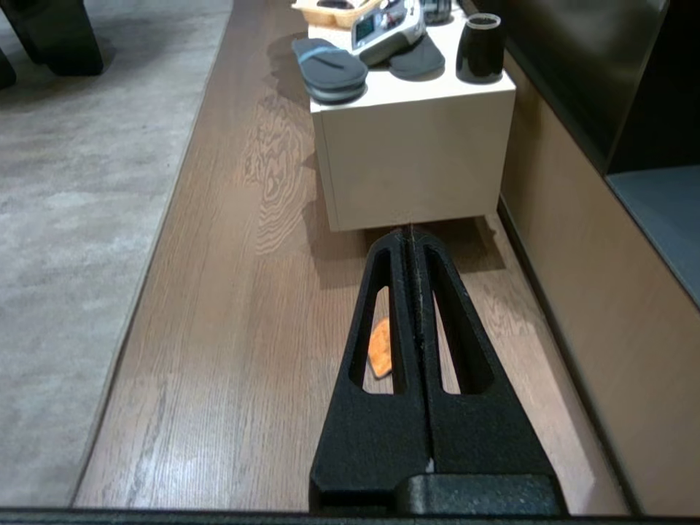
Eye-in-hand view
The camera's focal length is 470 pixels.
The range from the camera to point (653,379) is 0.62 m.
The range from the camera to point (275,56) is 2.02 m.
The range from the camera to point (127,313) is 1.09 m.
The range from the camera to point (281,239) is 1.22 m.
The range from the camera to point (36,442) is 0.88 m.
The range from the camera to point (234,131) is 1.61 m.
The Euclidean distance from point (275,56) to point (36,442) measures 1.69 m.
